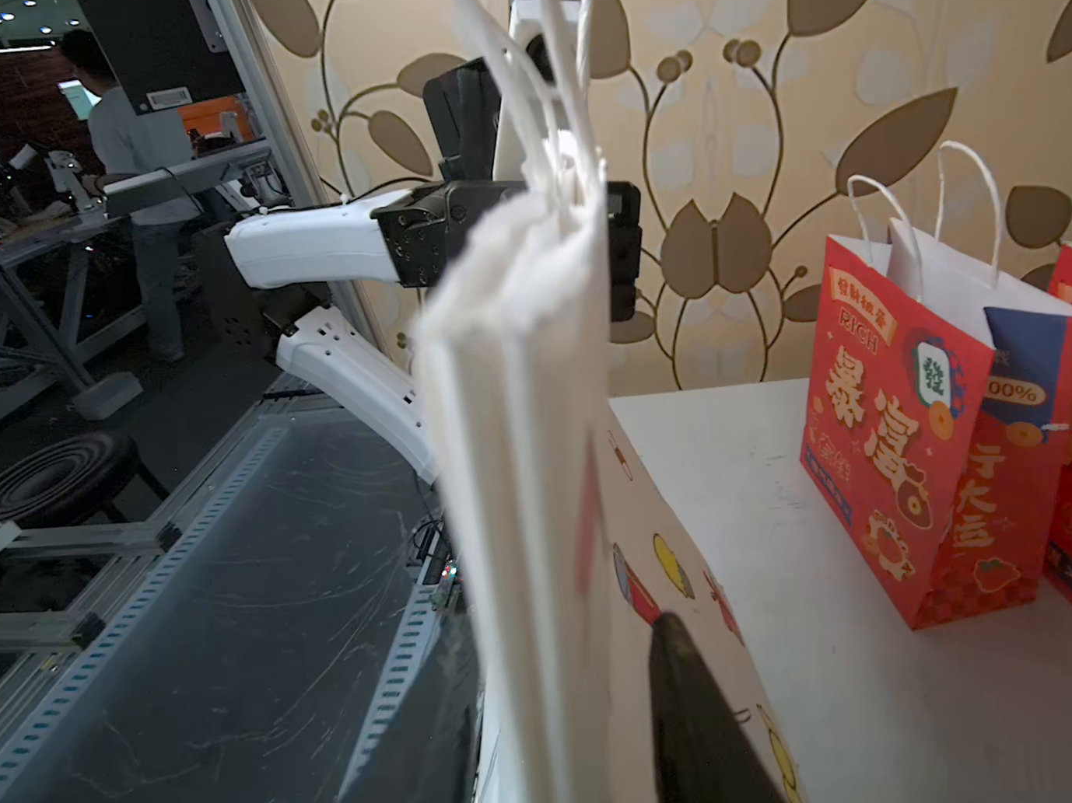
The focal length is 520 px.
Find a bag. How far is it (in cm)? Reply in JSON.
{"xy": [947, 359], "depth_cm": 35.8}
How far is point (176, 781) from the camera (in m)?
0.464
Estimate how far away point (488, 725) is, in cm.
8.5
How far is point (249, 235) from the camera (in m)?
0.409
